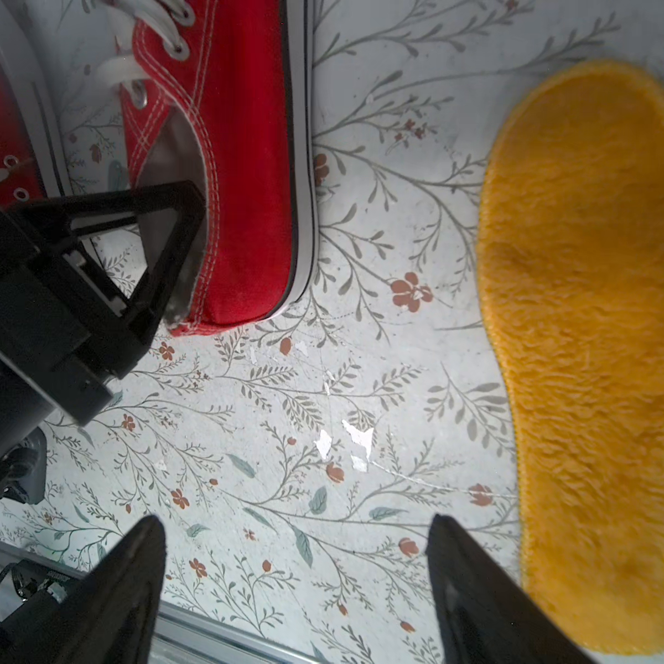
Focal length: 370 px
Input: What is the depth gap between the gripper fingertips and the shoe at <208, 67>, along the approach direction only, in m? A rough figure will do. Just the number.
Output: 0.11
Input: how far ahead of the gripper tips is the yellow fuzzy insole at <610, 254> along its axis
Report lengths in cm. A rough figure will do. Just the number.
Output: 7
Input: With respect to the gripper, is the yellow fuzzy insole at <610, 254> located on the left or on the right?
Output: right
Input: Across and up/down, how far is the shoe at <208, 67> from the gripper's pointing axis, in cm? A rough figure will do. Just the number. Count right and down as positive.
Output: [-4, -11]
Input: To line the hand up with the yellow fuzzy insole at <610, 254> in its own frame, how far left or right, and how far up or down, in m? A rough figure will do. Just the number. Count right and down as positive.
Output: [0.11, -0.05]
